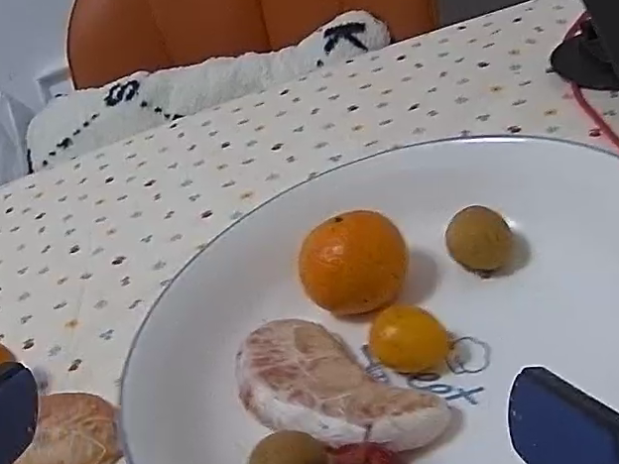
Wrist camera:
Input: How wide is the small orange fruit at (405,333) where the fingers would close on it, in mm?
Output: approximately 28 mm
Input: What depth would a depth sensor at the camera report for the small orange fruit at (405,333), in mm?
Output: approximately 245 mm
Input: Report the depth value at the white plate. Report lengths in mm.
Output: approximately 234 mm
